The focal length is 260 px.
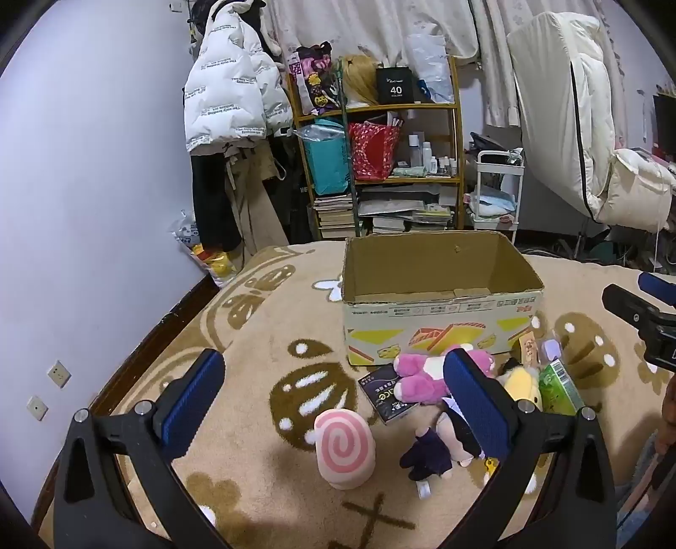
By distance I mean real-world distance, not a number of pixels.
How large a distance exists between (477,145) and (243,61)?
91.7 centimetres

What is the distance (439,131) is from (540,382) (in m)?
1.221

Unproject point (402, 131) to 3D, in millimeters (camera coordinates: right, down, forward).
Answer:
(315, -659, 1037)

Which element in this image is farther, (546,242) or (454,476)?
(546,242)

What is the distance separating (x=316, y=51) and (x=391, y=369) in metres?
1.135

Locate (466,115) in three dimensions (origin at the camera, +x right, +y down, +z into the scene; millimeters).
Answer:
(653, -792, 982)

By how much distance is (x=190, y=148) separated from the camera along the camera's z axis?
2.307 ft

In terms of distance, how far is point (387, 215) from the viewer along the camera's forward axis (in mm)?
1162

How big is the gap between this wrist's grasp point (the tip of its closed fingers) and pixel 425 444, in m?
0.168

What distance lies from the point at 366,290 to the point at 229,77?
2.838ft

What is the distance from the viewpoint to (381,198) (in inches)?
45.85

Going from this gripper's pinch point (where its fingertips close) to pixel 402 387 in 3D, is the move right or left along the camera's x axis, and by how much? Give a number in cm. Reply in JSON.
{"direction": "right", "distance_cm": 7.0}

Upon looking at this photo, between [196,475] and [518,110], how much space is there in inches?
56.73

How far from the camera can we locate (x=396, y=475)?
203 millimetres

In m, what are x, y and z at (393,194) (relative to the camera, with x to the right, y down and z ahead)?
(0.273, -0.378, 1.146)

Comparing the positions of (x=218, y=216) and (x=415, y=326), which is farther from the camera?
(x=218, y=216)

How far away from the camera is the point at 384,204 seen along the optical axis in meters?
1.155

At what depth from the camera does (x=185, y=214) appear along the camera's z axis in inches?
43.31

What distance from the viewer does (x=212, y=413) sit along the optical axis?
283 millimetres

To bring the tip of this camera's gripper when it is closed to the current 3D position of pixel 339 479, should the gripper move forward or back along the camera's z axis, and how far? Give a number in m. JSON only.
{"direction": "forward", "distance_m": 0.043}

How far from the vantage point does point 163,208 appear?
0.995 meters

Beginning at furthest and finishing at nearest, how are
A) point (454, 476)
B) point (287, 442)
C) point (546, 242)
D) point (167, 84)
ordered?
point (546, 242) → point (167, 84) → point (287, 442) → point (454, 476)

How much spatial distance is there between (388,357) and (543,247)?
1458 millimetres

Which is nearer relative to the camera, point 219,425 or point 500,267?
point 219,425

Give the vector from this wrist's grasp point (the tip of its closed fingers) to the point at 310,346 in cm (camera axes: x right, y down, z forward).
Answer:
(-3.3, 6.5, 22.7)

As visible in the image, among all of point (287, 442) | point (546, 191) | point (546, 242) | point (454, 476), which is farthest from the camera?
point (546, 242)

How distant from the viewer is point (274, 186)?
118.6cm
